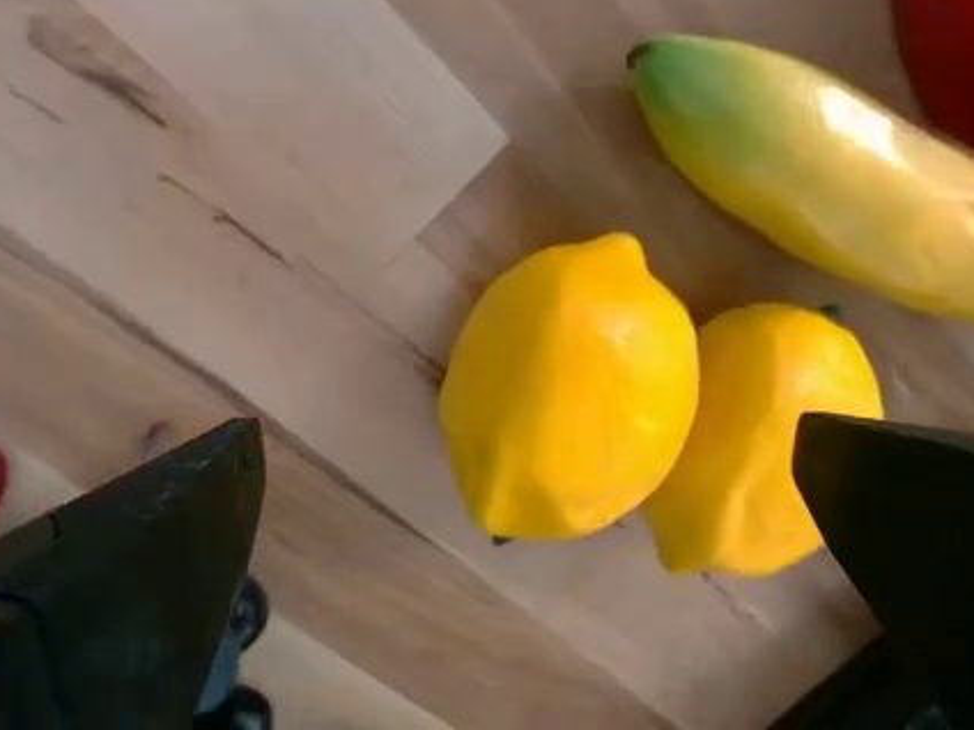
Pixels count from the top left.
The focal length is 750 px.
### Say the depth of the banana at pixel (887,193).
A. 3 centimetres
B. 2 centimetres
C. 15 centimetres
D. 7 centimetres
C

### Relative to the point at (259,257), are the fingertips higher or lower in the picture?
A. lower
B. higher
A

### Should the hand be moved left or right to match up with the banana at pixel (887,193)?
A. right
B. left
A

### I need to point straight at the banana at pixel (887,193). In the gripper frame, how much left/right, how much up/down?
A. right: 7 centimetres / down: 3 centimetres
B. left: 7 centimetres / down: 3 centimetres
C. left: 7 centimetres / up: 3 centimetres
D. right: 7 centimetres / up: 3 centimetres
D

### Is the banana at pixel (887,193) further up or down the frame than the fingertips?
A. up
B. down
A

